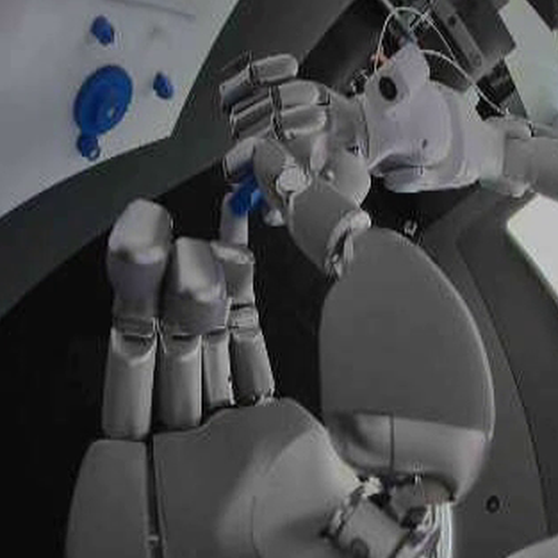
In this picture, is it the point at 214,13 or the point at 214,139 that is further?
the point at 214,139

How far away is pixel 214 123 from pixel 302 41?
26.6 cm

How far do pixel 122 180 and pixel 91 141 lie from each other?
0.14 metres

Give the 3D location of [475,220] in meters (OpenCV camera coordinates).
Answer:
(2.308, -0.525, 2.230)

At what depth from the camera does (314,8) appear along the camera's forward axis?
0.35m

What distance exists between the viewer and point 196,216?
993mm

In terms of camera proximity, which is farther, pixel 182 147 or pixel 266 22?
pixel 182 147

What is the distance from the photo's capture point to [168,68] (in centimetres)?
21.2

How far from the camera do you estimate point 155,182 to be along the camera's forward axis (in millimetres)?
416

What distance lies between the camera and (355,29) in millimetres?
870

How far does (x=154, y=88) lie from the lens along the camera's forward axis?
20.9cm

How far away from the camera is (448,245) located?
2.52 meters

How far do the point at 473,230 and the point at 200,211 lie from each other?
2841mm

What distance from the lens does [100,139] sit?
199mm

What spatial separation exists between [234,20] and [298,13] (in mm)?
183

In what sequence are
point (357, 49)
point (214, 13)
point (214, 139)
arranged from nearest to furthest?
point (214, 13) → point (214, 139) → point (357, 49)

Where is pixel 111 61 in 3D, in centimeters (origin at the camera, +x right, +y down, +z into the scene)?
(-14.4, -14.8, 14.0)

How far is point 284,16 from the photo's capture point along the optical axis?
0.31m

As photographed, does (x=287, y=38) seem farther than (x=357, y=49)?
No

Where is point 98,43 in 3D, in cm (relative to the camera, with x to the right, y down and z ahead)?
(-14.0, -14.5, 11.6)

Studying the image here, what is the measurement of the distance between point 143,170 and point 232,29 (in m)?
0.22

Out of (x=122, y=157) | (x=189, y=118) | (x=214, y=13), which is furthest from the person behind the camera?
(x=189, y=118)

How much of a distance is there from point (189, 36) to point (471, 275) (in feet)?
9.06
